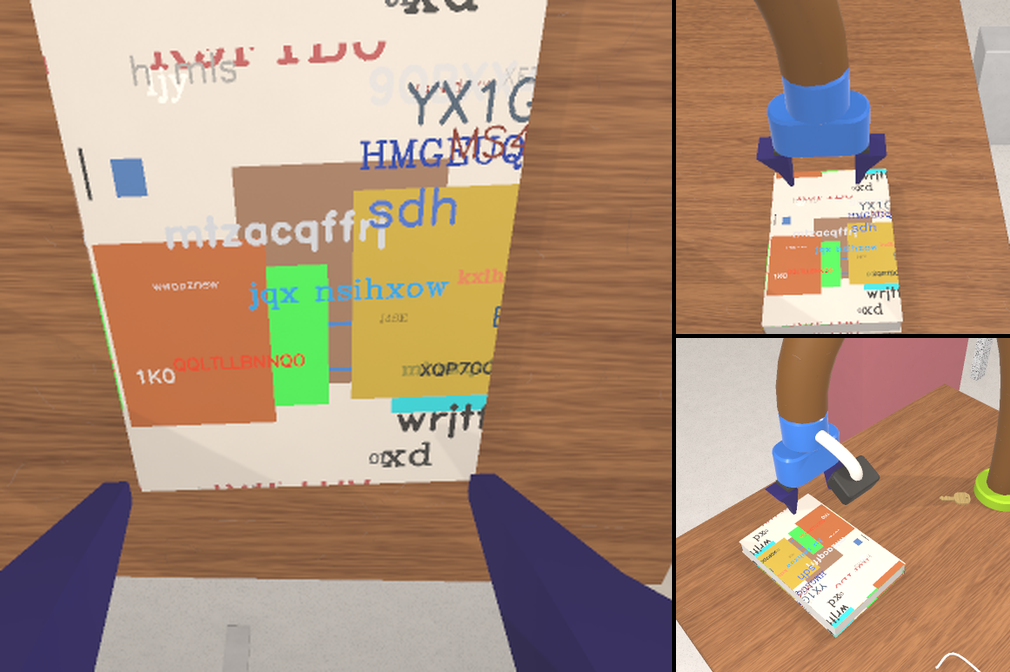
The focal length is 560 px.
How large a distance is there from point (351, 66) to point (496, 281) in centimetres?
8.5

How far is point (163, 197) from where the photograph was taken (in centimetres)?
17.4

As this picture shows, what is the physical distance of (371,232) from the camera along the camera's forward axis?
18.5 centimetres

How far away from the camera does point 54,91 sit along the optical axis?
0.157 metres

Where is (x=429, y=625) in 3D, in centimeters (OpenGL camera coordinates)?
(30.3, -94.7, -184.6)

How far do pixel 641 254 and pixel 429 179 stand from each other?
0.331 ft

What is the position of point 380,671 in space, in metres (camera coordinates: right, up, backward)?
(0.153, -1.166, -1.951)

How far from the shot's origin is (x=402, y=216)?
0.601ft

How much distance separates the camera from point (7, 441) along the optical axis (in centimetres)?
24.4

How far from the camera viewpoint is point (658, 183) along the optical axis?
0.211 metres

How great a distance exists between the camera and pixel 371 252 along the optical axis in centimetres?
18.8

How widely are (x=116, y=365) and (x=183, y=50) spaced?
11.0 cm

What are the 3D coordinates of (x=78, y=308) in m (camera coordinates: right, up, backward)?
(-0.104, 0.011, -0.216)

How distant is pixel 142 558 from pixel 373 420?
157mm

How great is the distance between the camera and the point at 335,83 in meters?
0.163

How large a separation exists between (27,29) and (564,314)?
0.723ft

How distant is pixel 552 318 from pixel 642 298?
36 millimetres

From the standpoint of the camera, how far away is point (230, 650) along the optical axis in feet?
5.609
